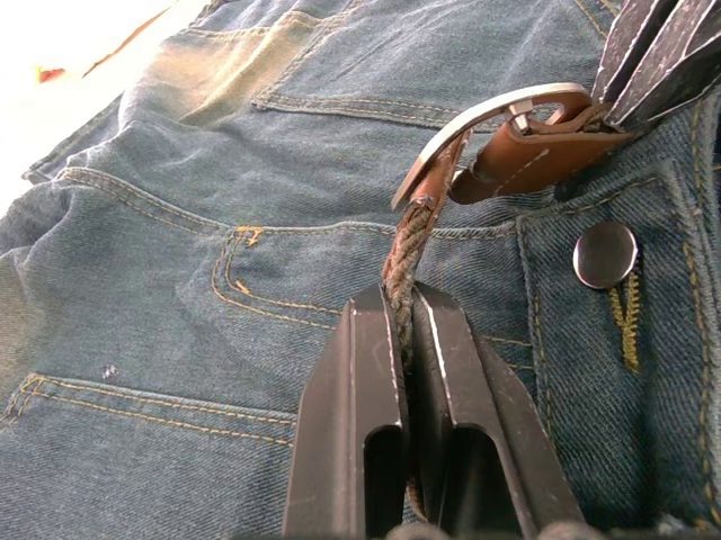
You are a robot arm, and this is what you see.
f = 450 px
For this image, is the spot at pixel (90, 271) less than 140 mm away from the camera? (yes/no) No.
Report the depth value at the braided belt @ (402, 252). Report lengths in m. 0.088 m.
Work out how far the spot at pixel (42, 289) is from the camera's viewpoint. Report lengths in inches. 7.6 in.
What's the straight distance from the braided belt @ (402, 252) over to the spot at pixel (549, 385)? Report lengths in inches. 1.7 in.
